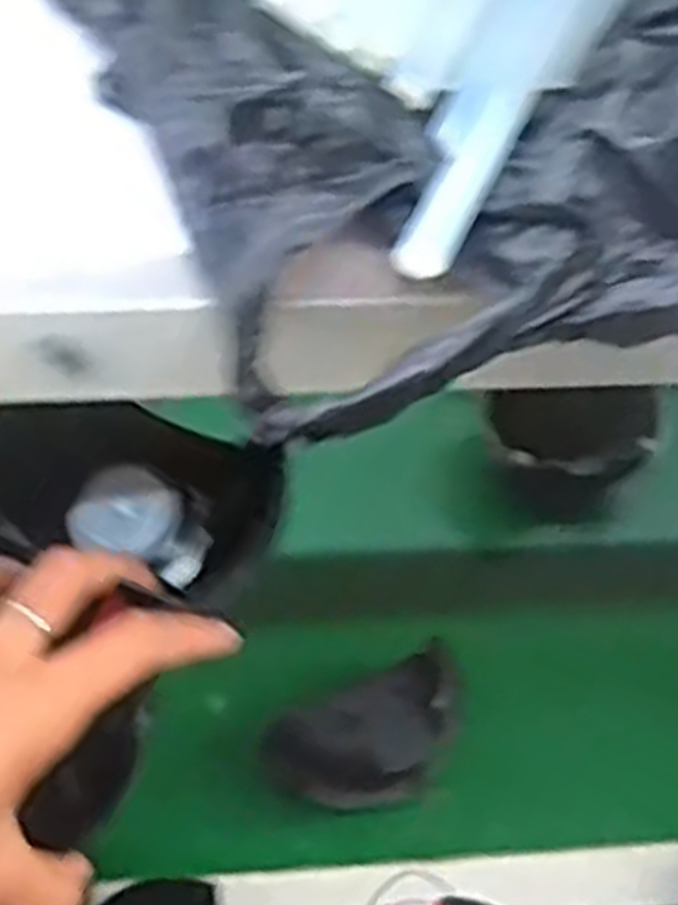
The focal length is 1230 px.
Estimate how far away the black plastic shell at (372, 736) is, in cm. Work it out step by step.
Edge pixels: (270, 773), (458, 681)
Real size: about 12.7 cm
Apparent size = sqrt((458 - 270)^2 + (773 - 681)^2) = 209 px
Distance from the camera = focal length * real size / apparent size = 1230 * 12.7 / 209 = 74.7 cm
